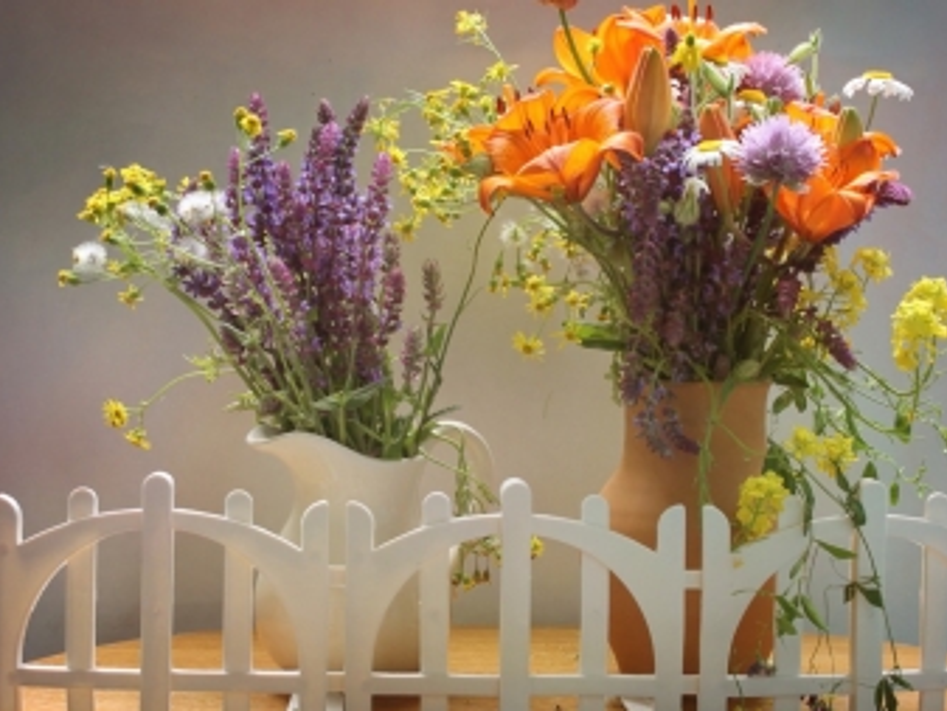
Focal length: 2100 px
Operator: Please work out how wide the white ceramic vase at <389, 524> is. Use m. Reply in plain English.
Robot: That'd be about 0.16 metres.
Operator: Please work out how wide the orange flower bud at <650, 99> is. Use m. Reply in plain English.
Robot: That'd be about 0.03 metres.
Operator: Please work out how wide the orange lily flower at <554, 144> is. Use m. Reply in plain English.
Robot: That'd be about 0.11 metres.
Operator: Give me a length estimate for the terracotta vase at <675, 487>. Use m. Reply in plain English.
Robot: It measures roughly 0.22 metres.
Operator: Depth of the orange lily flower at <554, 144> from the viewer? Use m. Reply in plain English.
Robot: It's about 1.48 metres away.
